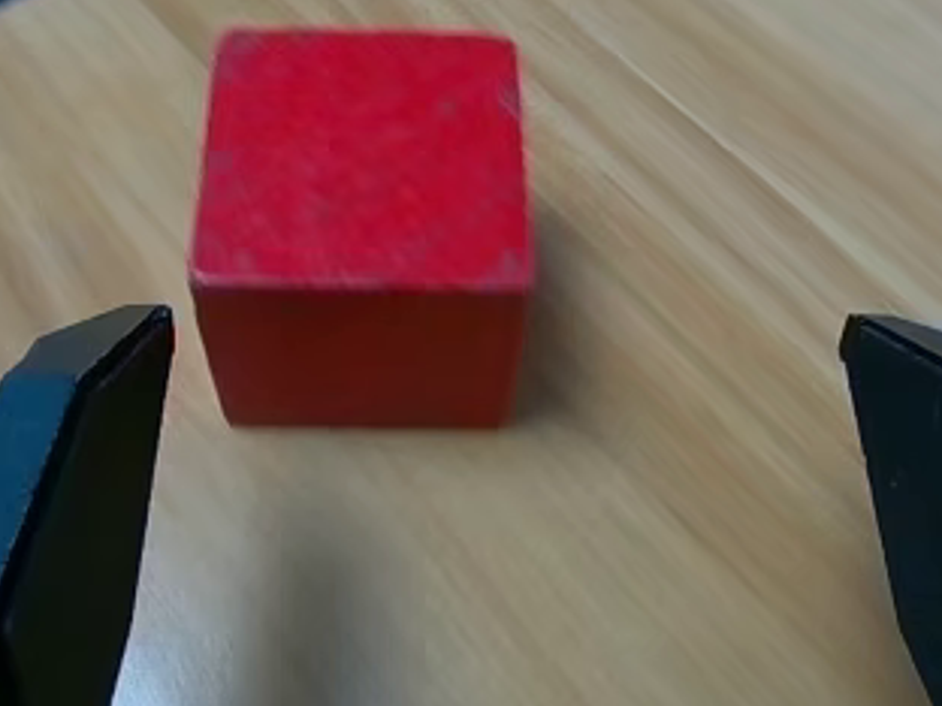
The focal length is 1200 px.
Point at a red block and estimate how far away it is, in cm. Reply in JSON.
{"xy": [360, 218], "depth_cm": 13.7}
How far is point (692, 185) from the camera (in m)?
0.19
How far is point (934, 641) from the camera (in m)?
0.11
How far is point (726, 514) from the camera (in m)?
0.16
